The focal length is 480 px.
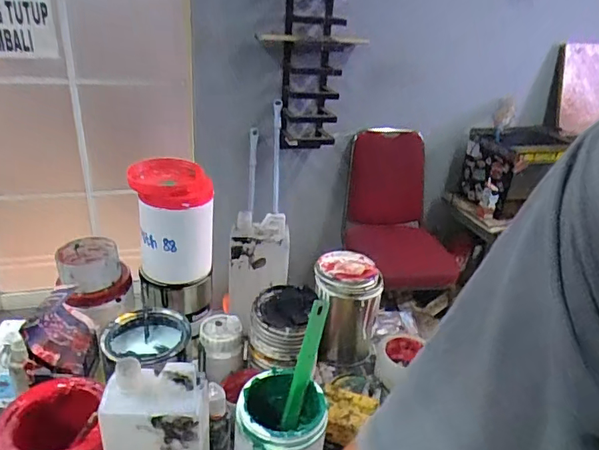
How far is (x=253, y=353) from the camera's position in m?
0.710

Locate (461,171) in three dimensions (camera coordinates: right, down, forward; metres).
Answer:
(0.741, -0.245, 2.214)

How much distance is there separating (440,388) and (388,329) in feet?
2.160

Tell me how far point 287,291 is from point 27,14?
1.466 meters

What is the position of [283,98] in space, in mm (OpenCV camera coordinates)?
(-65, -503, 1932)

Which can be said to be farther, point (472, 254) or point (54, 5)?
point (472, 254)

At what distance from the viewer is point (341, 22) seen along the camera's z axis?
5.801 feet

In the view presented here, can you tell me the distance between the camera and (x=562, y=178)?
234 mm

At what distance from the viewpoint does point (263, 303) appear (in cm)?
69.4

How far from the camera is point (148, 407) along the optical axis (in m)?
0.446

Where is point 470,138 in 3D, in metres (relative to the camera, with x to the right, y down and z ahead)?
(0.780, -0.394, 2.211)

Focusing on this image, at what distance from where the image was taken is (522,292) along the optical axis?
24.5 cm

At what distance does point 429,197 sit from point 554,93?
831 mm

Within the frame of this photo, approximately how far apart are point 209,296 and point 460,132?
5.805 feet

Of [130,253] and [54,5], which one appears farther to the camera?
[130,253]

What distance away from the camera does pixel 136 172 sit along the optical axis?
63.9 cm

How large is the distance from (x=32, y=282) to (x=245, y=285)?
1.743m

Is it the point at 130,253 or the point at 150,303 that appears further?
the point at 130,253

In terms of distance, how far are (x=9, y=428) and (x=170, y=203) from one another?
30.4 centimetres

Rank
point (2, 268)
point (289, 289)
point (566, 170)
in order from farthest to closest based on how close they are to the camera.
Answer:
point (2, 268)
point (289, 289)
point (566, 170)

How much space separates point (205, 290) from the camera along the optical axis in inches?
29.00

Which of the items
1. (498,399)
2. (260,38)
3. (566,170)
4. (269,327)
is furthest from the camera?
(260,38)

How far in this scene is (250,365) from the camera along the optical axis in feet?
2.397
